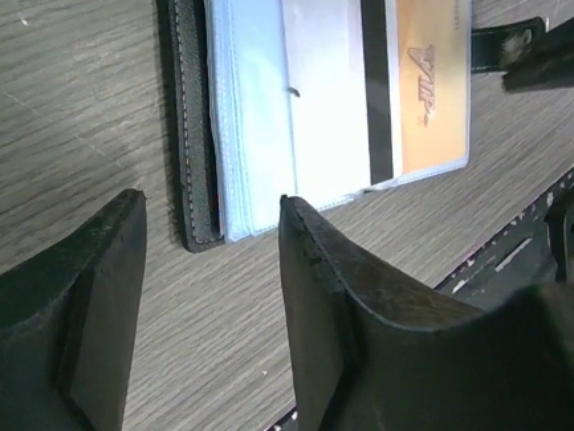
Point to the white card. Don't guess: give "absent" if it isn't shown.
(328, 74)
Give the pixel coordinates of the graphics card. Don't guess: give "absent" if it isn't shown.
absent
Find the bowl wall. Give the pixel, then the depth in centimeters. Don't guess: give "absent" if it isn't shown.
absent
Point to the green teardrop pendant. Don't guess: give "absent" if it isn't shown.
absent
